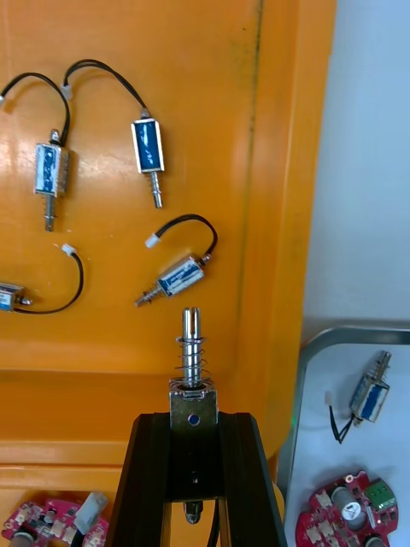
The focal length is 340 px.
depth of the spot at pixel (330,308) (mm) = 243
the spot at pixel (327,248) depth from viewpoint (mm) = 234
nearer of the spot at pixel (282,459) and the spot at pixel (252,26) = spot at pixel (252,26)
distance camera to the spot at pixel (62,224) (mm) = 222
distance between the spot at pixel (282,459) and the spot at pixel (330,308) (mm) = 117
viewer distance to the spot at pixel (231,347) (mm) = 245
